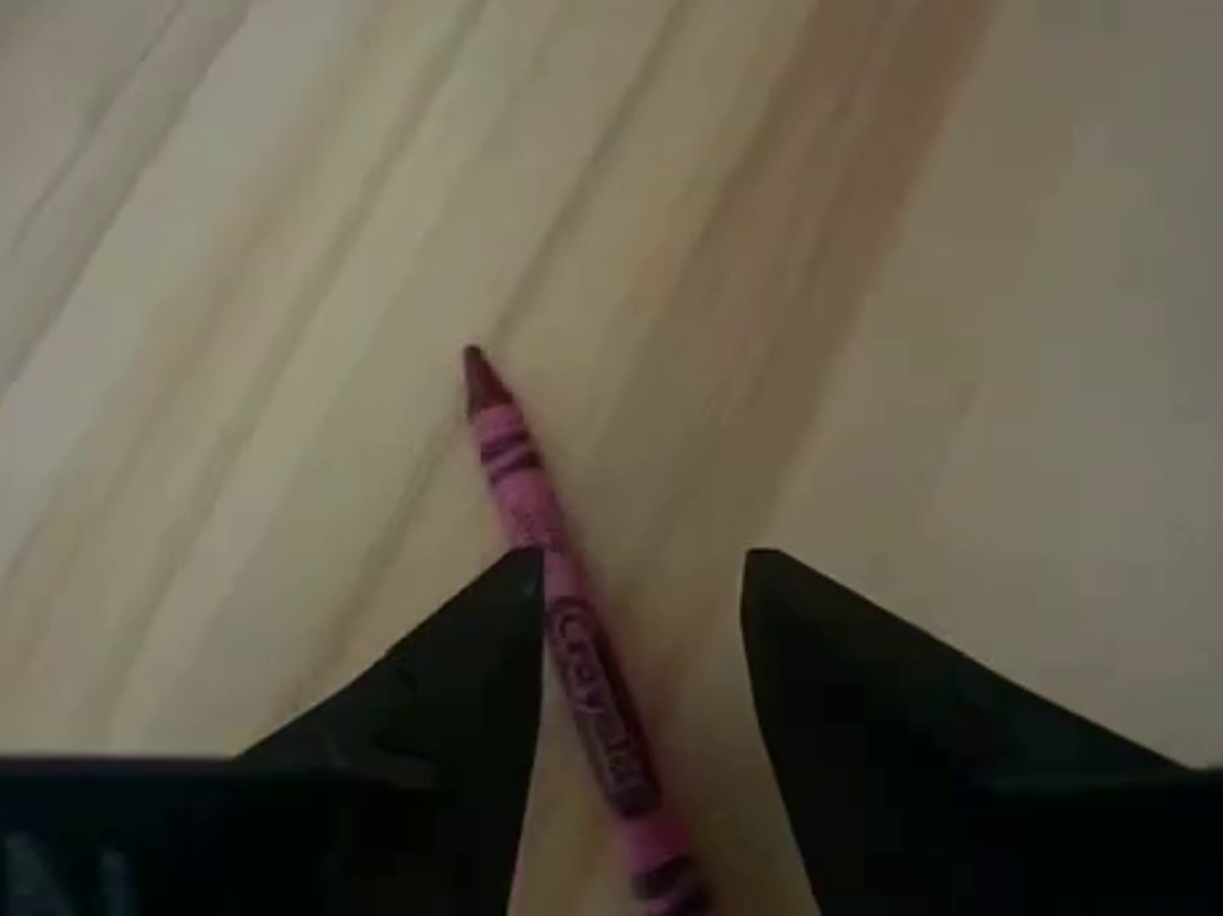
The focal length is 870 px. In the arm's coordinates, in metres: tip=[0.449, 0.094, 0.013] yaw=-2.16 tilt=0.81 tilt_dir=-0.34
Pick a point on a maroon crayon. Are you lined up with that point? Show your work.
Maroon crayon: pixel (514, 476)
Going straight down, the gripper lands at: (666, 614)
Error right in the picture ≈ -0.021 m
Error up in the picture ≈ 0.020 m
Picture right, in the arm's axes = (cos(yaw), sin(yaw)) = (cos(-2.16), sin(-2.16)) = (-0.556, -0.831)
Picture up, in the arm's axes = (-sin(yaw), cos(yaw)) = (0.831, -0.556)
Move = error right × picture right + error up × picture up = -0.021 × (-0.556, -0.831) + 0.020 × (0.831, -0.556) = (0.028, 0.006) m
Target = tip + move = (0.449, 0.094) + (0.028, 0.006) = (0.477, 0.100) m
Distance to move = √(0.028² + 0.006²) = 0.029 m
Lined up (within 0.02 m)? 0.029 ≥ 0.02, so no
